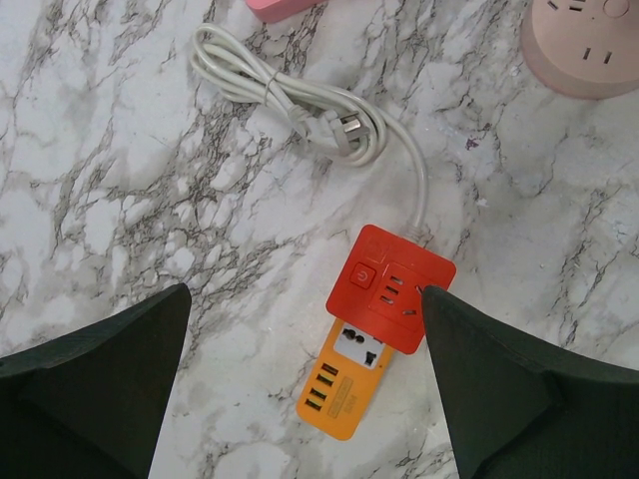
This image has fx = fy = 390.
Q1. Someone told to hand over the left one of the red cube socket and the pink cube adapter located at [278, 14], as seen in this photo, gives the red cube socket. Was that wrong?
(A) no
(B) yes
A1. (B)

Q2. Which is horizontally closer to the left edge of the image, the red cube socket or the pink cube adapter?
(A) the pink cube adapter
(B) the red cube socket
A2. (A)

